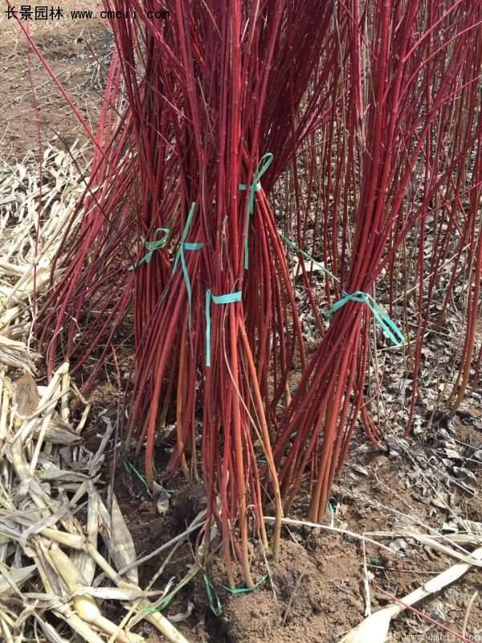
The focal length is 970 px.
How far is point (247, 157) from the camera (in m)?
1.675
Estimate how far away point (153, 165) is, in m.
1.915
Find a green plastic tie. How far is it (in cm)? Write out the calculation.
Pixel: (358, 297)
Opposite edges: (279, 235), (405, 342)
Size in the image = sqrt((405 - 279)^2 + (342 - 235)^2) = 165 px
Physical size ≈ 31.0 cm
Depth = focal length * physical size / size in the image = 970 * 31.0 / 165 = 182.2 cm
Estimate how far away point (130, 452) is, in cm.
211.3
